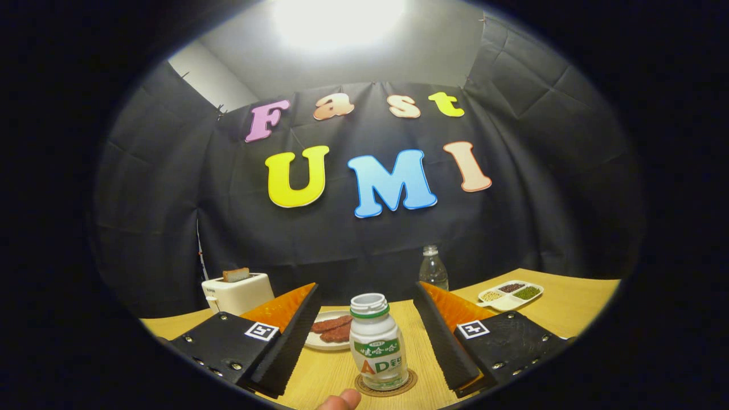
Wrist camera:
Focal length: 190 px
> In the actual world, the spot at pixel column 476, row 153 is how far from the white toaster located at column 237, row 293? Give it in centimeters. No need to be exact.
About 116 cm.
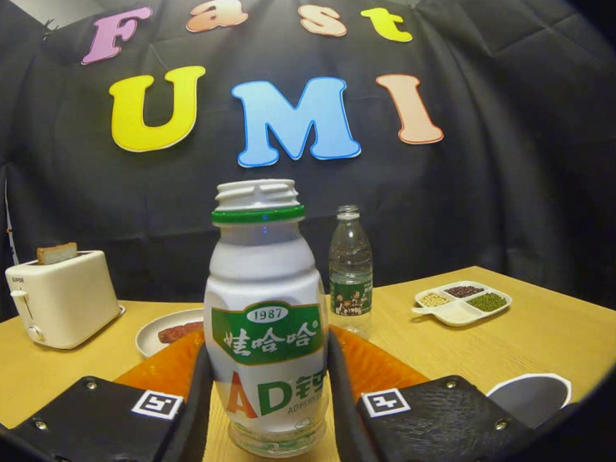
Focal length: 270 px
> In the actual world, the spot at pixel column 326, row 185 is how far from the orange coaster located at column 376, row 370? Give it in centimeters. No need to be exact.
About 64 cm.
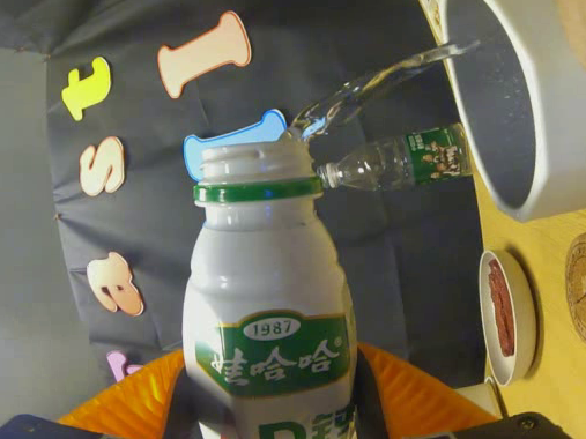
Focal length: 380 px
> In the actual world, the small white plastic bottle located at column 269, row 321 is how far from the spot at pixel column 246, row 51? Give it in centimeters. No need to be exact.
About 89 cm.
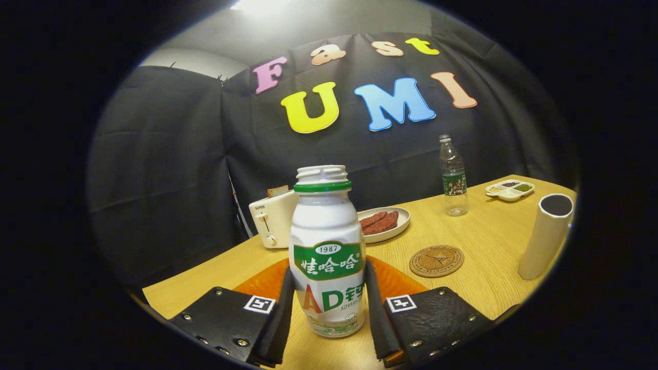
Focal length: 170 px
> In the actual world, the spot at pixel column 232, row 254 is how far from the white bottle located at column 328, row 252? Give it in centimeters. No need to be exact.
About 53 cm.
